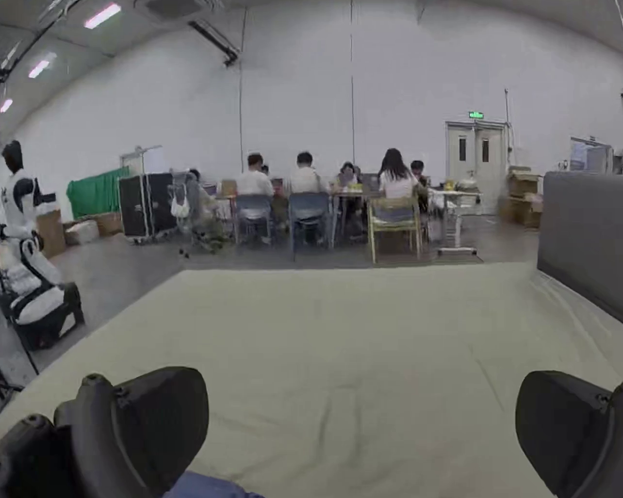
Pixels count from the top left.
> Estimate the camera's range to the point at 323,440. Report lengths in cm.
46 centimetres
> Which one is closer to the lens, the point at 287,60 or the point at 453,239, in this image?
the point at 453,239
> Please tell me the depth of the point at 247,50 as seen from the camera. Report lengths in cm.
542 centimetres
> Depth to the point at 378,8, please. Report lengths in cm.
465 centimetres
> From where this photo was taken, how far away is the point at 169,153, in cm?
641 centimetres
